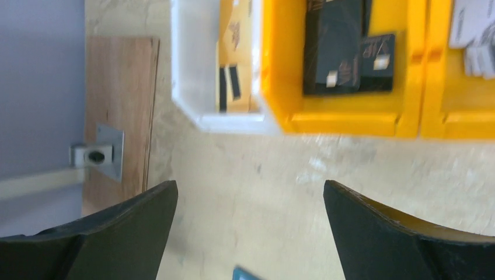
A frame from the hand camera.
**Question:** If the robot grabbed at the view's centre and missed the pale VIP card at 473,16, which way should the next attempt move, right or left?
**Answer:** right

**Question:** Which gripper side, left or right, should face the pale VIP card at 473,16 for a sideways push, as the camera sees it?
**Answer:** right

